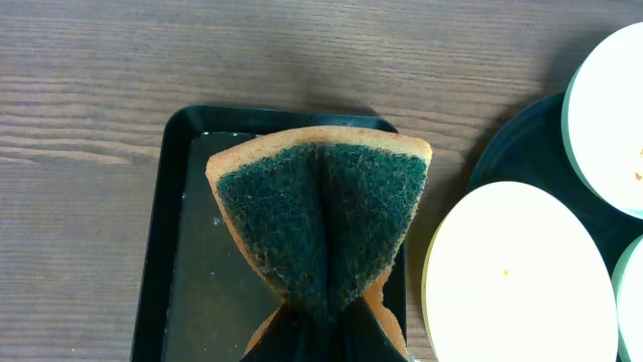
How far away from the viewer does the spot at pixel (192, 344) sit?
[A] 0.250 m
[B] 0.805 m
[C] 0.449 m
A
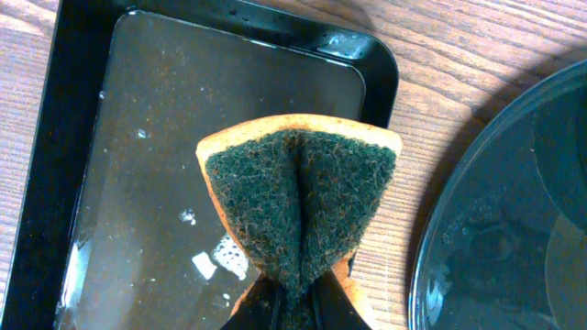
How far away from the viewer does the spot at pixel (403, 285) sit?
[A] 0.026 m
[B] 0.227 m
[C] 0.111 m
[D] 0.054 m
B
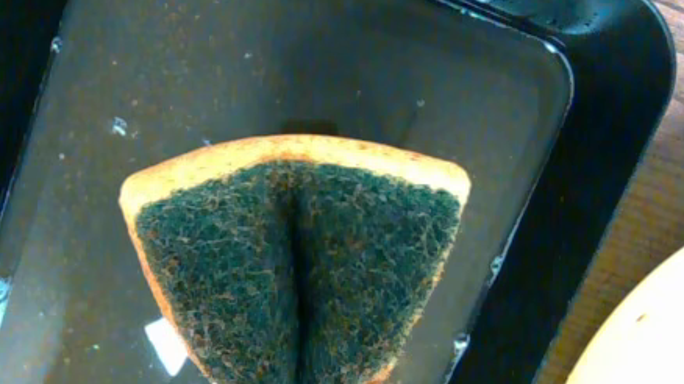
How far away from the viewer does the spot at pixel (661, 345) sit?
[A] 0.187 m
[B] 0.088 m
A
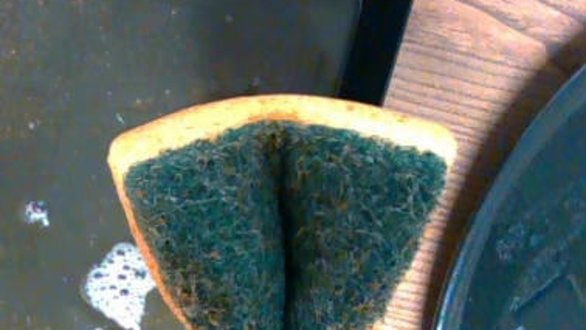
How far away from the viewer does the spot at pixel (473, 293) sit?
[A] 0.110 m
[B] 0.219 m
B
